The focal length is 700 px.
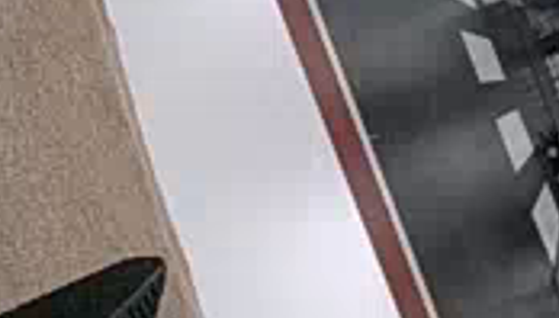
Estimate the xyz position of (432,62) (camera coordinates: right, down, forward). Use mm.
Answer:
(1131, -714, 5072)

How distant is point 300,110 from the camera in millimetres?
554

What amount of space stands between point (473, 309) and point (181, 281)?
3678 millimetres

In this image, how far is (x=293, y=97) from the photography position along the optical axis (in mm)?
554

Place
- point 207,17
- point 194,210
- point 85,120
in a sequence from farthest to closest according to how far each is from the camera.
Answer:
point 207,17 → point 194,210 → point 85,120

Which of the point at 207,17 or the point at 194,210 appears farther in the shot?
the point at 207,17

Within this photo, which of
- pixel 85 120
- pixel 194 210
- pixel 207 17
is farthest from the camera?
pixel 207 17

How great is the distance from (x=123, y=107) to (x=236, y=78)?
0.135m

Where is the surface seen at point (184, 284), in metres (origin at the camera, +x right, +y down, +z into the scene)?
(-0.043, 0.059, 0.361)

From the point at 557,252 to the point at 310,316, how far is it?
688.7 cm

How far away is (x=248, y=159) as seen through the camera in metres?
0.468

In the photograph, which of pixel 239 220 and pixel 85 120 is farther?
pixel 239 220

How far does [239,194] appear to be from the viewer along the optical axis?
44.4cm

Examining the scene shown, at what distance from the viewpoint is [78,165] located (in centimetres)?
32.2

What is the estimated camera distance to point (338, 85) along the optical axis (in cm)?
318.4

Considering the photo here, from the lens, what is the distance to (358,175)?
118.54 inches

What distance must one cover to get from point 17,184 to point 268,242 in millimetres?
190

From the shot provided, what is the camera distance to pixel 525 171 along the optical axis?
22.467ft

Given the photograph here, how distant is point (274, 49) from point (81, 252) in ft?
0.929

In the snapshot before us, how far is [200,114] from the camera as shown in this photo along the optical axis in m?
0.433

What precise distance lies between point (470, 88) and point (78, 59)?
590.1cm

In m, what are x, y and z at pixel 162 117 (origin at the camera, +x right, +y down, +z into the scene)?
(-0.060, -0.023, 0.396)

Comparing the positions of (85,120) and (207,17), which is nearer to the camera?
(85,120)
